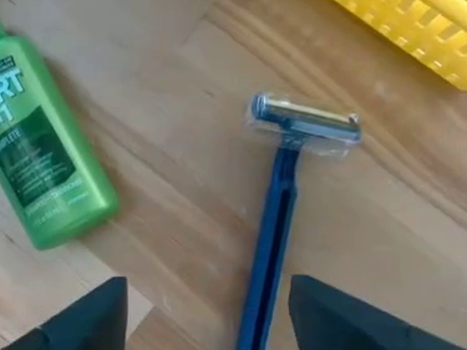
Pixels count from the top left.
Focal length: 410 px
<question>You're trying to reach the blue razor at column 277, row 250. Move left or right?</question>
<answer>right</answer>
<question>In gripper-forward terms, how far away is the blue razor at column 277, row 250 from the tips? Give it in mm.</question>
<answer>42</answer>
